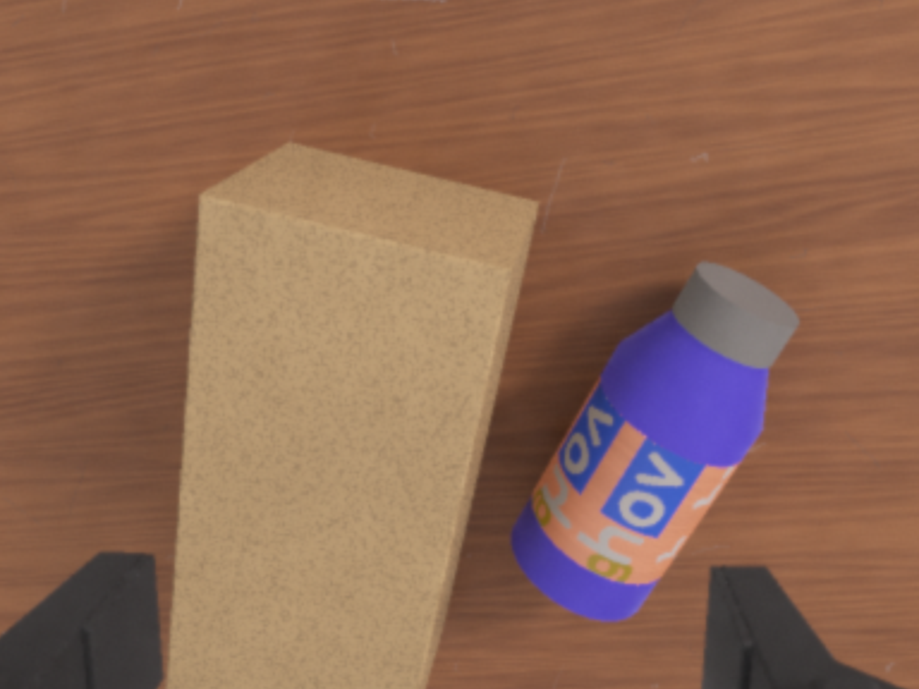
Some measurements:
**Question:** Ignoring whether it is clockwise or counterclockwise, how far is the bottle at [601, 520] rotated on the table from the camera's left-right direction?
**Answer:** 66°

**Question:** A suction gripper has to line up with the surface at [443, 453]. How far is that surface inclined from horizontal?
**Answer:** 0°

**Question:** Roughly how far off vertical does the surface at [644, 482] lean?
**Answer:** 84°

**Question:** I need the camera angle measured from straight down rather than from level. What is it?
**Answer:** 26°

